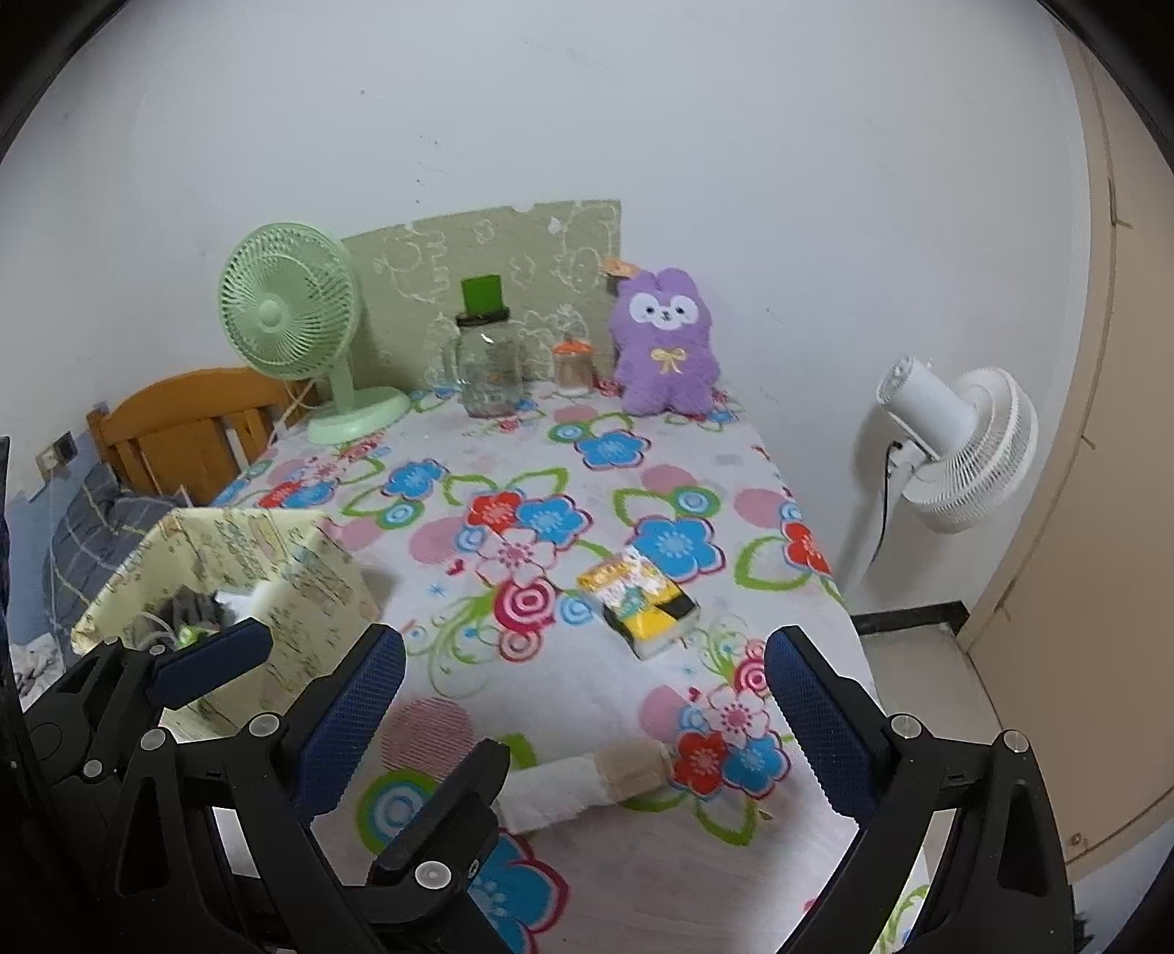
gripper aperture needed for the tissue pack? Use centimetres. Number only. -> 5.0
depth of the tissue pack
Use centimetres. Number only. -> 28.3
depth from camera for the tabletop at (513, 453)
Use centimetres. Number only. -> 50.5
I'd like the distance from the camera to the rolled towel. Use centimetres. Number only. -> 19.4
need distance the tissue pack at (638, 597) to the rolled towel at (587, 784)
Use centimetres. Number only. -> 12.4
